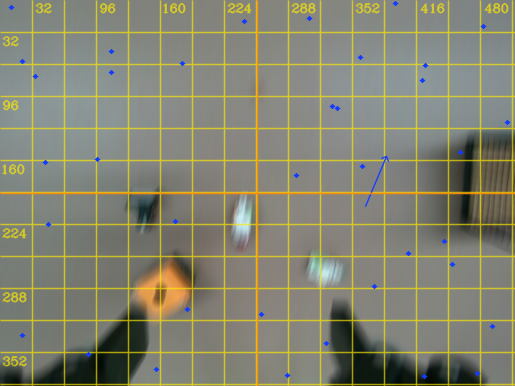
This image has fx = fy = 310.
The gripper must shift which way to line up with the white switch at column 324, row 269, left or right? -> Right
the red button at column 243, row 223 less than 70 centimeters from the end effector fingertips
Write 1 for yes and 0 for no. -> 1
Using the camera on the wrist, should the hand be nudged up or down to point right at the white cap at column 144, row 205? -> Up
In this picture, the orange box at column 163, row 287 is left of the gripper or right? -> Left
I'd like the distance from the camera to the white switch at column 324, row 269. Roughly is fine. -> 57 centimeters
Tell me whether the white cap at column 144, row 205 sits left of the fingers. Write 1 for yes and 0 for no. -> 1
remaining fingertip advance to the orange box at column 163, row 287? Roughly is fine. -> 37 centimeters
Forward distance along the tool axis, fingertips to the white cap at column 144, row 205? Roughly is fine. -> 39 centimeters
